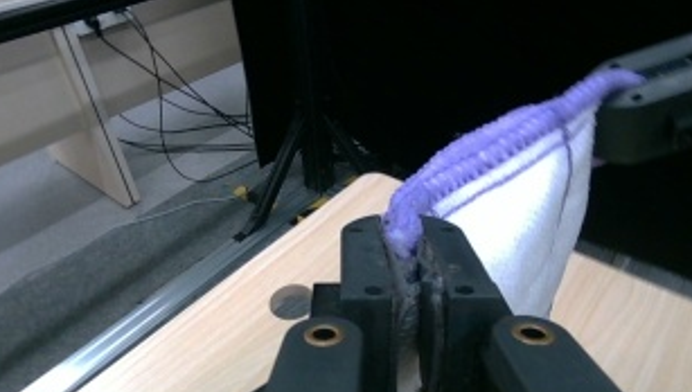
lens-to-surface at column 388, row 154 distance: 1.5 metres
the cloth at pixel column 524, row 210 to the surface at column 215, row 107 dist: 2.2 metres
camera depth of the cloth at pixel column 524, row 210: 0.1 metres
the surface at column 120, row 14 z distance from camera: 1.4 metres
